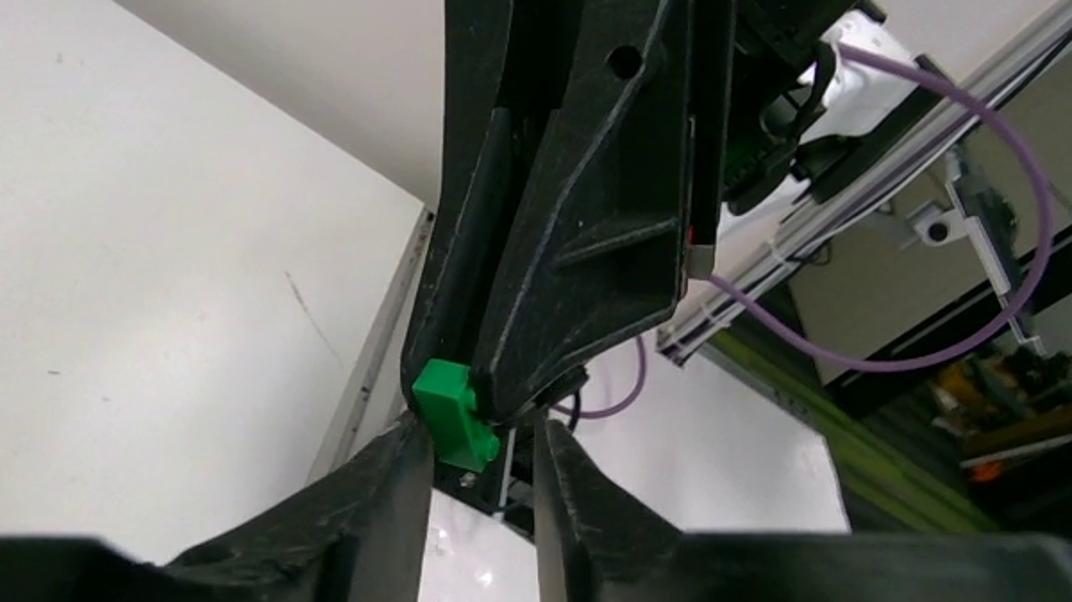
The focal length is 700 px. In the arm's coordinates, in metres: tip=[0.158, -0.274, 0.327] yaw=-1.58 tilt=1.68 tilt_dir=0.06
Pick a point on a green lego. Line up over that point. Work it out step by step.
Green lego: pixel (452, 411)
Spot straight below the gripper: (478, 429)
Offset right in the picture ≈ -0.013 m
Offset up in the picture ≈ -0.012 m (as if seen from straight overhead; perspective puts the point's pixel above the landing spot)
Picture right, in the arm's axes = (cos(yaw), sin(yaw)) = (cos(-1.58), sin(-1.58)) = (-0.009, -1.000)
Picture up, in the arm's axes = (-sin(yaw), cos(yaw)) = (1.000, -0.009)
Move = offset right * picture right + offset up * picture up = -0.013 * (-0.009, -1.000) + (-0.012) * (1.000, -0.009) = (-0.012, 0.013) m
Target = tip + move = (0.158, -0.274) + (-0.012, 0.013) = (0.146, -0.261) m
Distance to move = sqrt((-0.012)^2 + 0.013^2) = 0.018 m
Lined up already (within 0.02 m)? 0.018 < 0.02, so yes
